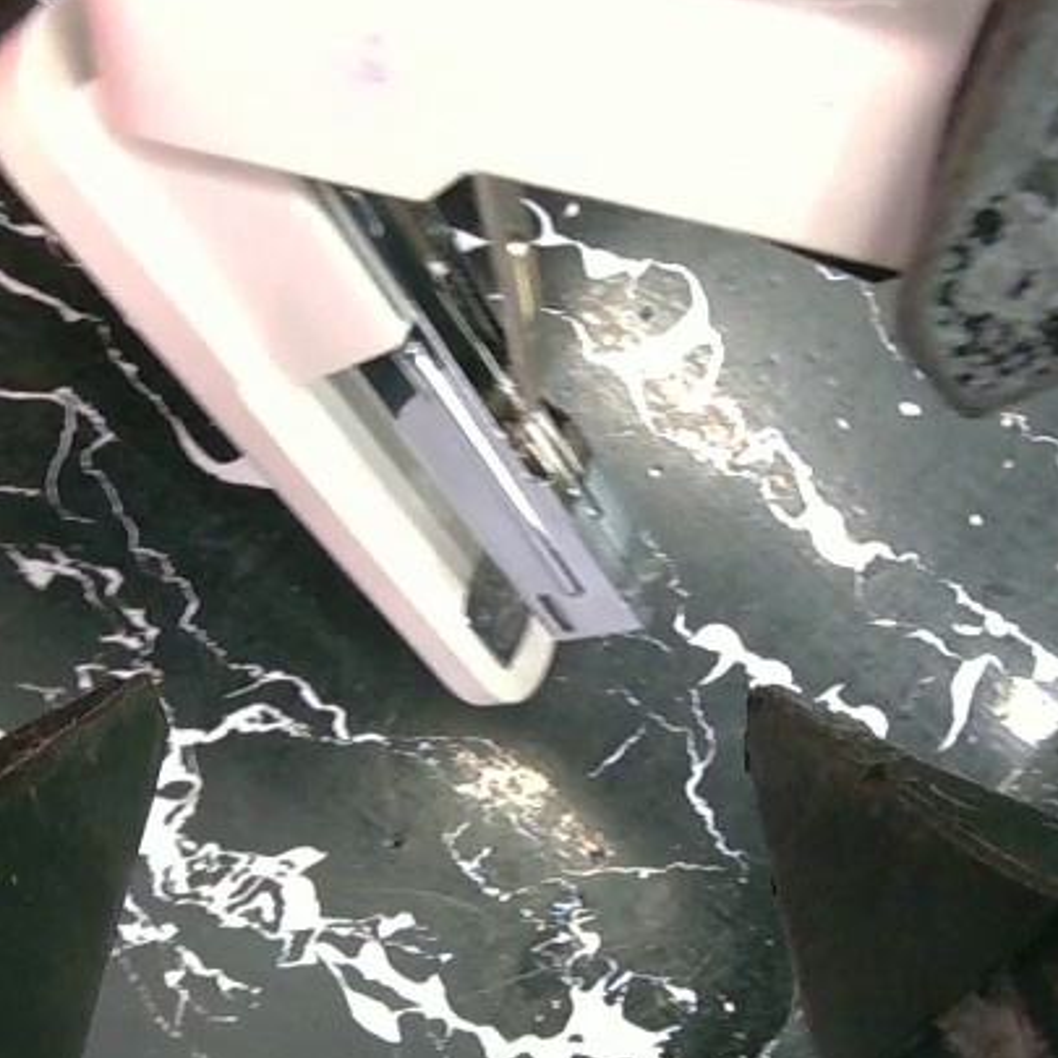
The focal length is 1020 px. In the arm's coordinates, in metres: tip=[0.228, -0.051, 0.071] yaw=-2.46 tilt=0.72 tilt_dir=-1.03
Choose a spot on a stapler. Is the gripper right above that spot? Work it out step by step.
Stapler: at (262, 139)
Where the gripper would land: (414, 626)
Offset right in the picture ≈ -0.022 m
Offset up in the picture ≈ 0.067 m
Picture right, in the arm's axes = (cos(yaw), sin(yaw)) = (cos(-2.46), sin(-2.46)) = (-0.777, -0.630)
Picture up, in the arm's axes = (-sin(yaw), cos(yaw)) = (0.630, -0.777)
Move = offset right × picture right + offset up × picture up = -0.022 × (-0.777, -0.630) + 0.067 × (0.630, -0.777) = (0.059, -0.038) m
New position = tip + move = (0.228, -0.051) + (0.059, -0.038) = (0.287, -0.089) m
Length of the move = √(0.059² + (-0.038)²) = 0.070 m
Lined up (within 0.02 m)? 0.070 ≥ 0.02, so no
